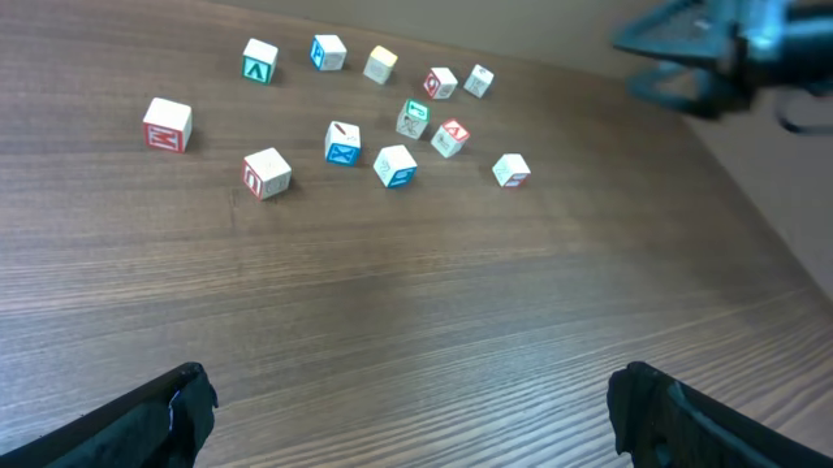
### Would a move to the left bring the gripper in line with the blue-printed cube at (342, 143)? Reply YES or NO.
YES

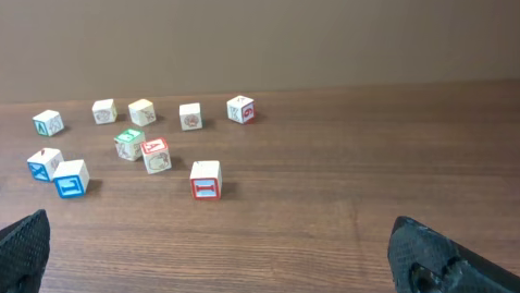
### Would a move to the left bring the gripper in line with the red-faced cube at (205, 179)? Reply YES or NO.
YES

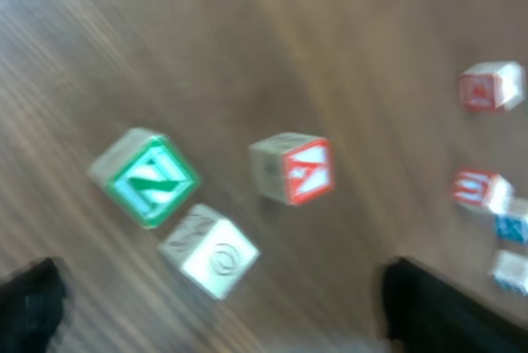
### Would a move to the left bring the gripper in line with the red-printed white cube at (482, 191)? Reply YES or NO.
NO

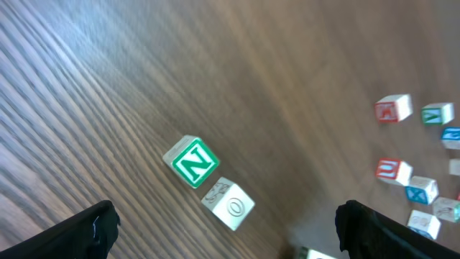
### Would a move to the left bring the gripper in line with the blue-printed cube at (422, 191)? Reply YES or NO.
NO

